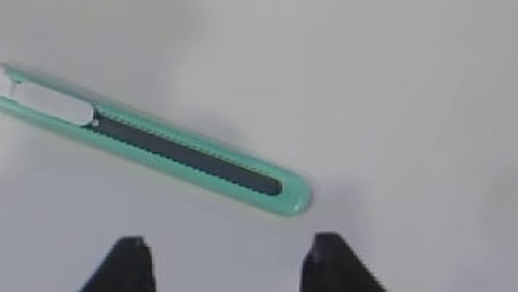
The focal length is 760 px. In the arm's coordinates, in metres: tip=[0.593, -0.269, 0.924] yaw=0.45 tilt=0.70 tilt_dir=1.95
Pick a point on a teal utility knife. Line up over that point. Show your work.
Teal utility knife: at (137, 137)
Going straight down, the gripper lands at: (190, 284)
Offset right in the image ≈ -0.019 m
Offset up in the image ≈ 0.050 m
Image right, in the arm's axes = (cos(yaw), sin(yaw)) = (cos(0.45), sin(0.45)) = (0.900, 0.435)
Image up, in the arm's axes = (-sin(yaw), cos(yaw)) = (-0.435, 0.900)
Move = offset right * image right + offset up * image up = -0.019 * (0.900, 0.435) + 0.050 * (-0.435, 0.900) = (-0.039, 0.037) m
New position = tip + move = (0.593, -0.269) + (-0.039, 0.037) = (0.554, -0.232) m
Distance to move = sqrt((-0.039)^2 + 0.037^2) = 0.054 m
Lined up already (within 0.02 m)? 0.054 >= 0.02, so no
